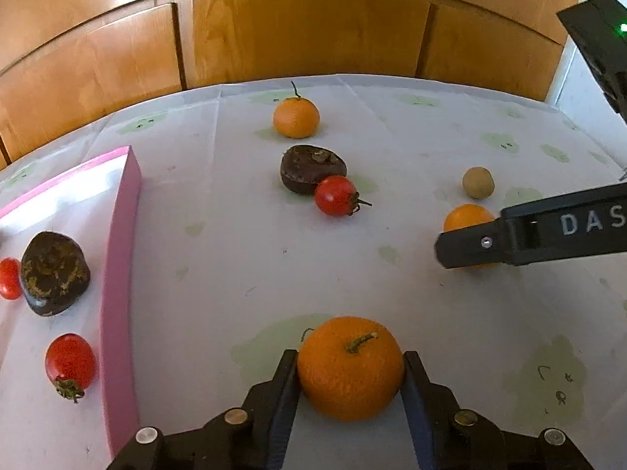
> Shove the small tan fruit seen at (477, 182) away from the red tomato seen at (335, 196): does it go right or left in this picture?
right
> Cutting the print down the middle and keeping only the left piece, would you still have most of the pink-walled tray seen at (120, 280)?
yes
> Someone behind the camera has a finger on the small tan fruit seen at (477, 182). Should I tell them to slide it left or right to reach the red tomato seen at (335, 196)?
left
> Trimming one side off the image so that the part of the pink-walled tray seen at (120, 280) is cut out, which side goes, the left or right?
left
